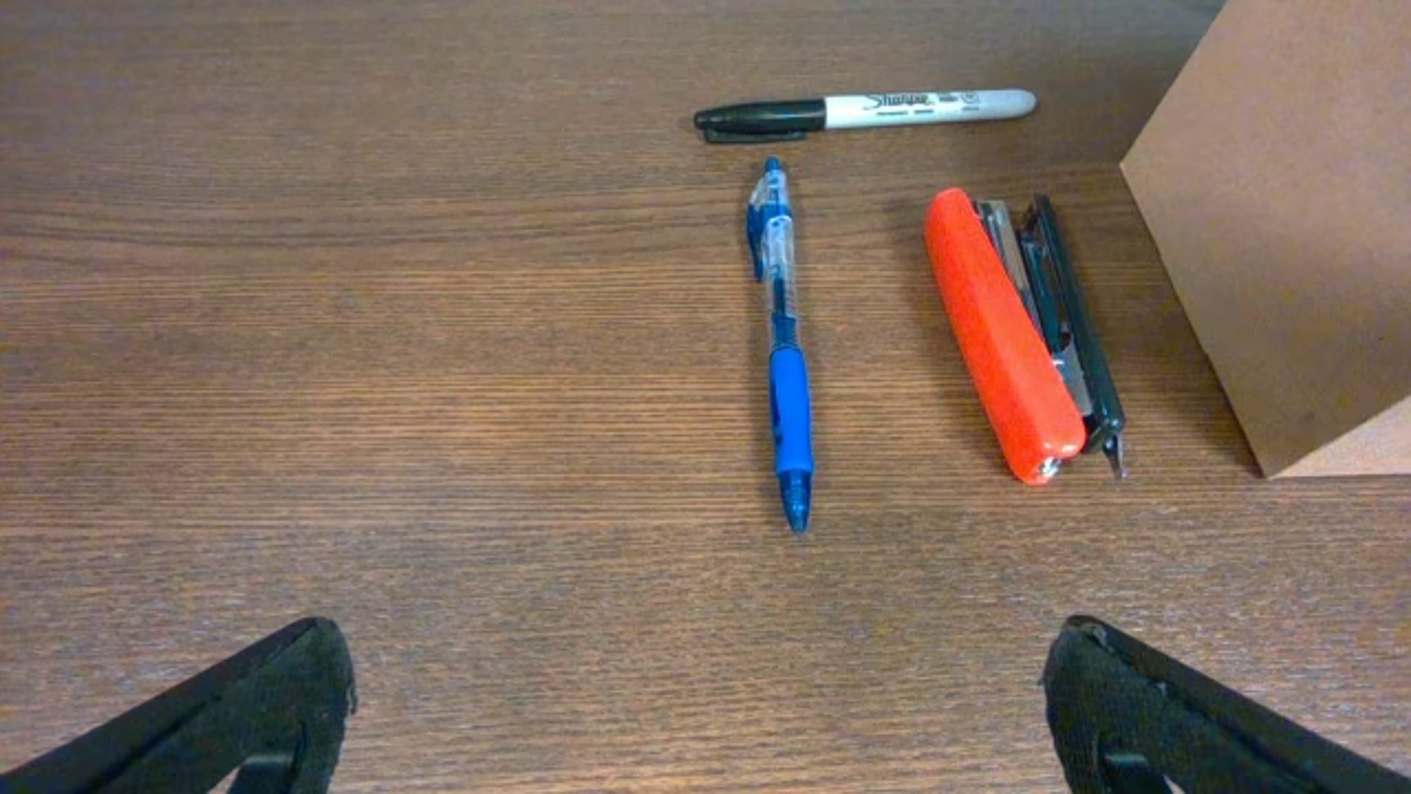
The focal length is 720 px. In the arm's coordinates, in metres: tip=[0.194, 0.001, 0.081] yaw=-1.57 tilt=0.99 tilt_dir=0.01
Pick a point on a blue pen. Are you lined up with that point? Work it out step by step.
Blue pen: at (766, 219)
Where the gripper would land, going straight down: (704, 730)
Offset right in the image ≈ 0.019 m
Offset up in the image ≈ 0.164 m
Image right, in the arm's axes = (cos(yaw), sin(yaw)) = (cos(-1.57), sin(-1.57)) = (0.001, -1.000)
Image up, in the arm's axes = (-sin(yaw), cos(yaw)) = (1.000, 0.001)
Move = offset right × image right + offset up × image up = 0.019 × (0.001, -1.000) + 0.164 × (1.000, 0.001) = (0.164, -0.019) m
New position = tip + move = (0.194, 0.001) + (0.164, -0.019) = (0.358, -0.018) m
Length of the move = √(0.164² + (-0.019)²) = 0.165 m
Lined up (within 0.02 m)? 0.165 ≥ 0.02, so no
